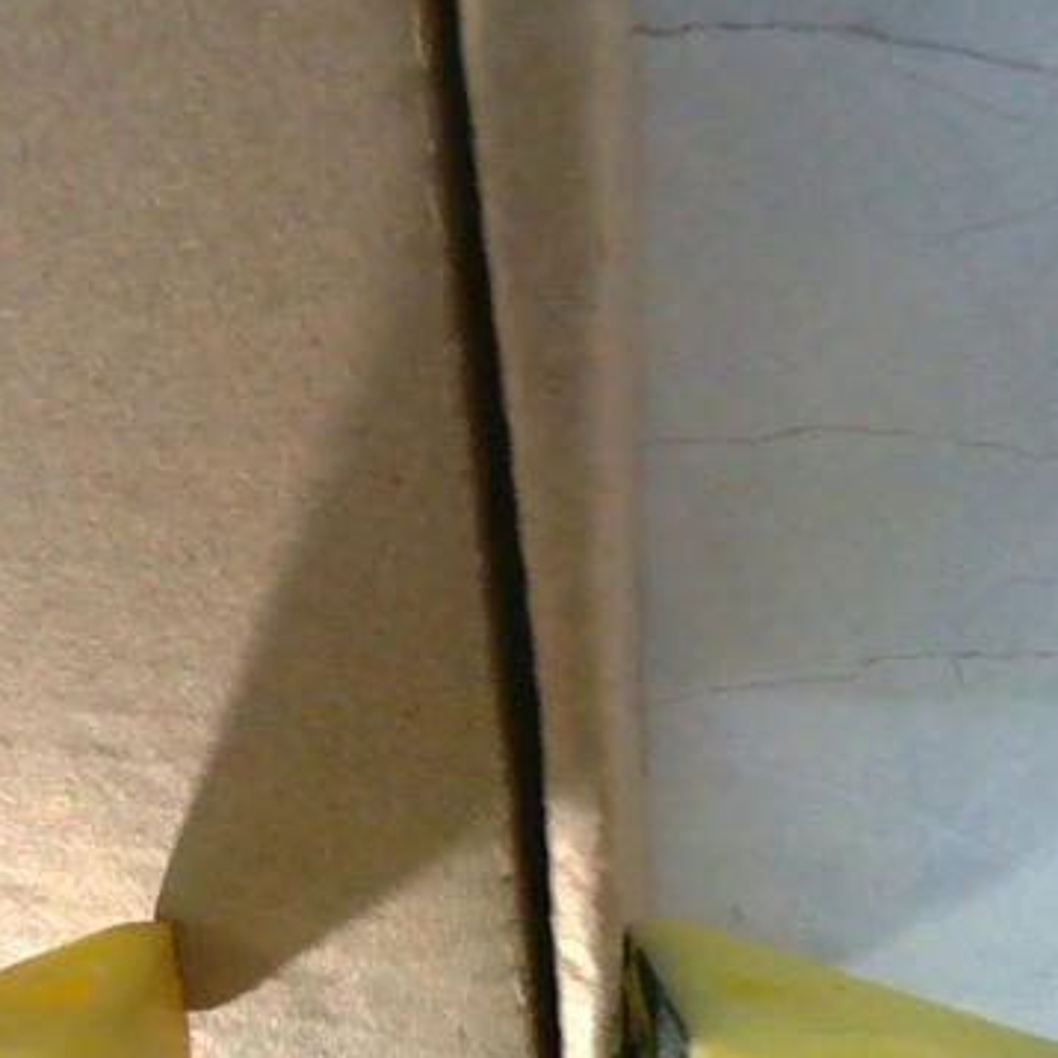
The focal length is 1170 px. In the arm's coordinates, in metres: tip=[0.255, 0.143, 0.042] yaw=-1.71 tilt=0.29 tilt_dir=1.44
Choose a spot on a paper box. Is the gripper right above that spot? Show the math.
Paper box: at (311, 808)
Spot straight below the gripper: (407, 966)
Error right in the image ≈ -0.008 m
Error up in the image ≈ 0.014 m
Image right, in the arm's axes = (cos(yaw), sin(yaw)) = (cos(-1.71), sin(-1.71)) = (-0.139, -0.990)
Image up, in the arm's axes = (-sin(yaw), cos(yaw)) = (0.990, -0.139)
Move = error right × image right + error up × image up = -0.008 × (-0.139, -0.990) + 0.014 × (0.990, -0.139) = (0.015, 0.006) m
Goal = tip + move = (0.255, 0.143) + (0.015, 0.006) = (0.270, 0.149) m
Distance to move = √(0.015² + 0.006²) = 0.016 m
Lined up (within 0.02 m)? 0.016 < 0.02, so yes
